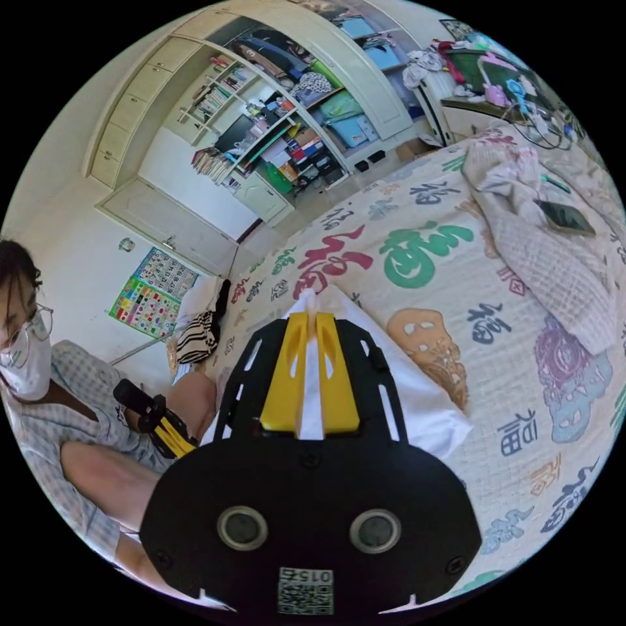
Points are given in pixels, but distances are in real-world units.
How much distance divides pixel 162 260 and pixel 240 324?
6.720 feet

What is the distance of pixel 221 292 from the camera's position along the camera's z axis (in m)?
0.783

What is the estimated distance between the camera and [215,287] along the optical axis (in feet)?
2.472

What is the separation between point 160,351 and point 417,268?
2046 millimetres

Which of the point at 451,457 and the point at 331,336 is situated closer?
the point at 331,336

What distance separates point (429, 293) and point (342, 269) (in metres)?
0.199

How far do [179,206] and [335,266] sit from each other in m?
3.105

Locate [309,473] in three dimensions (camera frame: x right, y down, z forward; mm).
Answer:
(-1, 44, 41)

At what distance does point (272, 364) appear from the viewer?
0.265ft

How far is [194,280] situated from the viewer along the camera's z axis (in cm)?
199.1

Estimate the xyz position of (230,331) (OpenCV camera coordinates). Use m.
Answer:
(-0.304, 0.046, 0.630)

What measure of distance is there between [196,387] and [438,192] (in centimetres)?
87.3

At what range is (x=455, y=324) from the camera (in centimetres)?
21.8

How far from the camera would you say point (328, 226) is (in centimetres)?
52.8

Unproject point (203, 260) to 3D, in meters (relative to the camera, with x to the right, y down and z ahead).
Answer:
(-1.541, -0.821, 2.229)

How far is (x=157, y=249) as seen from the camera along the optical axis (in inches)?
65.19

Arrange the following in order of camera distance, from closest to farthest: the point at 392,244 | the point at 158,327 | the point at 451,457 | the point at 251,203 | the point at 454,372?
the point at 451,457 < the point at 454,372 < the point at 392,244 < the point at 158,327 < the point at 251,203

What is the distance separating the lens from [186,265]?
194.9cm

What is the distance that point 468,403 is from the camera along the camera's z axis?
0.167m

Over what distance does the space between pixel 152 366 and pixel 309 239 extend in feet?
5.873

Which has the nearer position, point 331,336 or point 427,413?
point 331,336

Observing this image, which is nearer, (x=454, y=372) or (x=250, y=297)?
(x=454, y=372)

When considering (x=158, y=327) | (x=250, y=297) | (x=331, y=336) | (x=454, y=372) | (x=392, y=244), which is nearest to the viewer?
(x=331, y=336)
